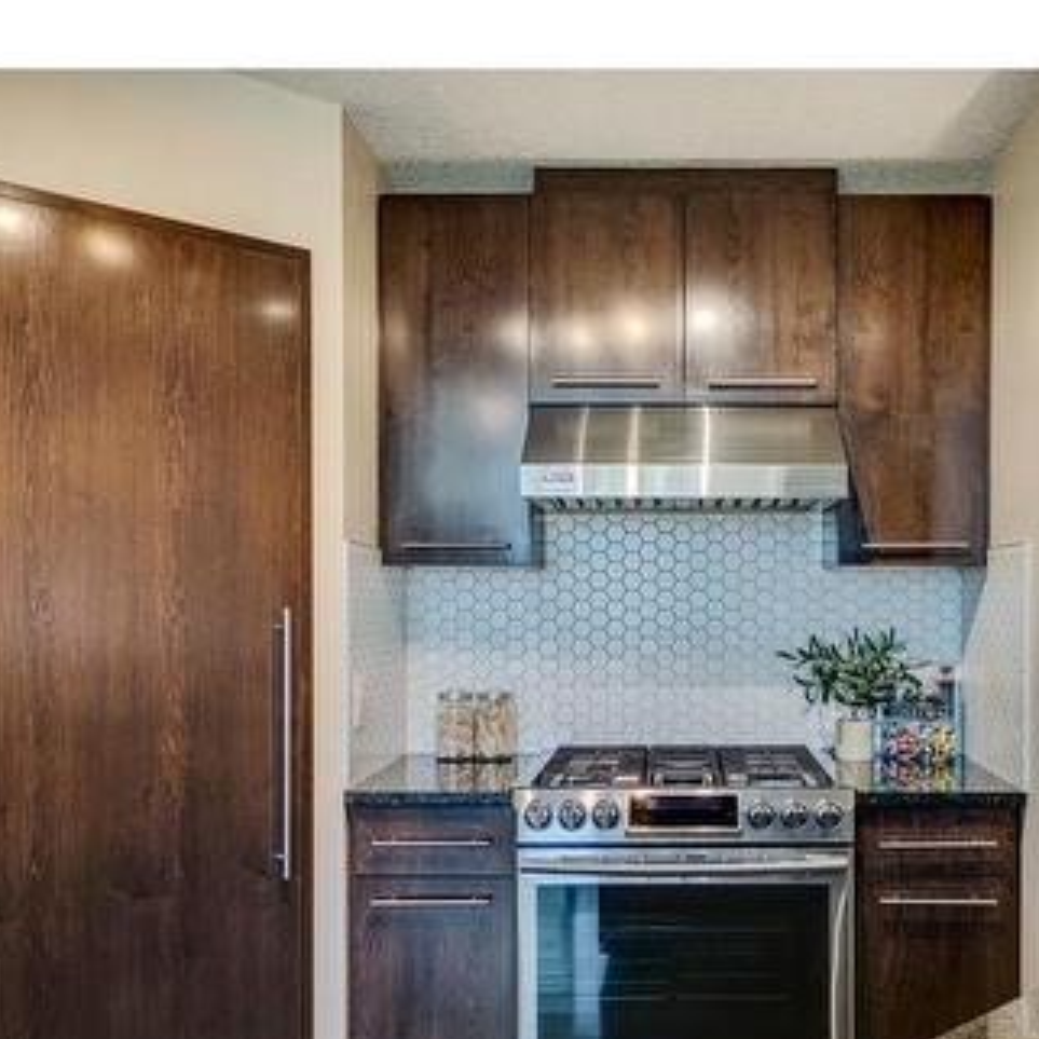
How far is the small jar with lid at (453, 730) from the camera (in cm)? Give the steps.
Edges: (455, 689), (455, 762)
True size ~ 20.6 cm
Apparent size = 762 - 689 = 73 px
Focal length ~ 1090 px
Depth = focal length * true size / apparent size = 1090 * 20.6 / 73 = 307.6 cm
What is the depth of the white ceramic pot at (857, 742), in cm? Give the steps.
Edges: (854, 716), (854, 763)
True size ~ 13.5 cm
Apparent size = 763 - 716 = 47 px
Depth = focal length * true size / apparent size = 1090 * 13.5 / 47 = 313.1 cm
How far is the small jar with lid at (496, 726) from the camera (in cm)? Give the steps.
Edges: (497, 690), (497, 762)
True size ~ 20.6 cm
Apparent size = 762 - 690 = 72 px
Depth = focal length * true size / apparent size = 1090 * 20.6 / 72 = 311.9 cm
